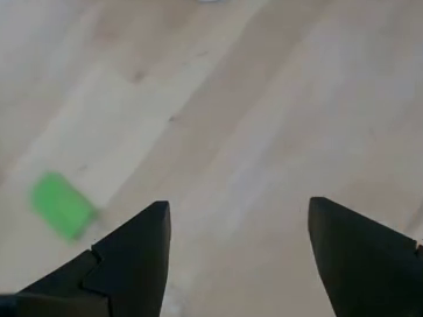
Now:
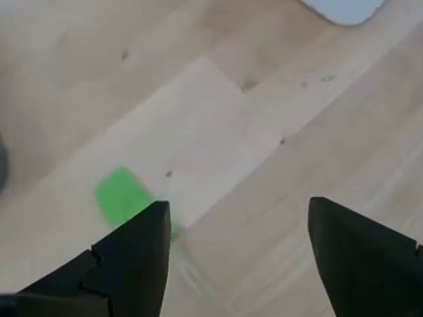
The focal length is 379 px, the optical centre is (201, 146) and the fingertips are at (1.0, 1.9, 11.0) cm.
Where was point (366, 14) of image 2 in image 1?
out of view
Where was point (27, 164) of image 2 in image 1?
out of view
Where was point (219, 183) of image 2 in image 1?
[123, 167]
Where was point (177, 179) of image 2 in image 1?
[90, 172]
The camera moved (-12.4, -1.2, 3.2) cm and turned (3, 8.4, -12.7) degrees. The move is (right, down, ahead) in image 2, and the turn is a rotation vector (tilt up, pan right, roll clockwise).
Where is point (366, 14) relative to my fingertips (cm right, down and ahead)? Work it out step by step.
Same point in image 1: out of view, so can't triangulate
Depth by eye: about 28.7 cm
Right of the camera = (x - centre x) * depth / focal length = (366 - 201) * 28.7 / 379 = 12.5 cm
Down from the camera = (y - centre y) * depth / focal length = (14 - 146) * 28.7 / 379 = -10.0 cm
From the fingertips = (right, down, depth) - fingertips = (12.5, -10.0, 28.7) - (1.0, 1.9, 11.0) = (11.5, -11.9, 17.7) cm
Is that point where the fingertips would close? no
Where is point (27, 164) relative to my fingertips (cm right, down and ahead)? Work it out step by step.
Same point in image 1: out of view, so can't triangulate
Depth by eye: about 26.7 cm
Right of the camera = (x - centre x) * depth / focal length = (27 - 201) * 26.7 / 379 = -12.3 cm
Down from the camera = (y - centre y) * depth / focal length = (164 - 146) * 26.7 / 379 = 1.3 cm
From the fingertips = (right, down, depth) - fingertips = (-12.3, 1.3, 26.7) - (1.0, 1.9, 11.0) = (-13.3, -0.6, 15.7) cm
Is that point where the fingertips would close? no
